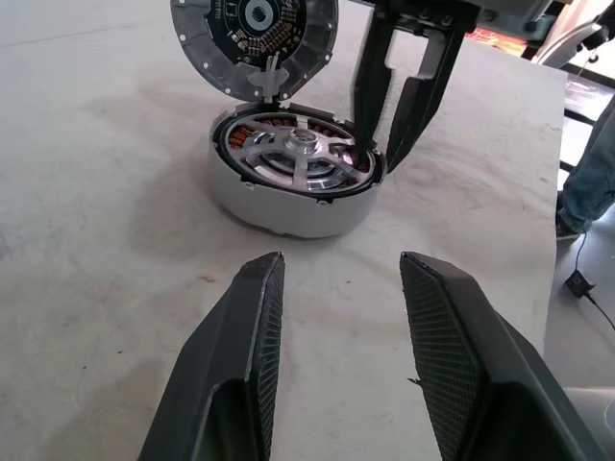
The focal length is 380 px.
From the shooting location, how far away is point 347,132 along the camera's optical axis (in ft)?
0.75

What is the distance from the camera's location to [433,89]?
0.600ft

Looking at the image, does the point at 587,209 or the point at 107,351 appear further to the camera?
the point at 587,209

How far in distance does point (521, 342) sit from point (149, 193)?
0.622 ft

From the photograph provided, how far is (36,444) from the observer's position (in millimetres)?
116

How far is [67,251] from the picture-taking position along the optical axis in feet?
0.55

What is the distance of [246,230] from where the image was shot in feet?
0.65

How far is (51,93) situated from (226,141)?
0.16m

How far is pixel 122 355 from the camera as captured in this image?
0.14 metres

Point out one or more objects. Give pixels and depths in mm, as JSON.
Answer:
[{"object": "motor housing", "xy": [287, 197], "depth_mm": 178}]

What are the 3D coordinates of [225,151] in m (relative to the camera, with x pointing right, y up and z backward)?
(-0.041, 0.038, -0.187)

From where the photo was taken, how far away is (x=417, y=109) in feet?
0.62

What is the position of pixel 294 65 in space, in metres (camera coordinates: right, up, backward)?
(-0.008, 0.090, -0.209)

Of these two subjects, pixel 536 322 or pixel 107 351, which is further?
pixel 536 322

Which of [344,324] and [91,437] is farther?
[344,324]

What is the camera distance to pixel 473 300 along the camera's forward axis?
0.07 meters

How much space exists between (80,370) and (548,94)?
0.57 metres
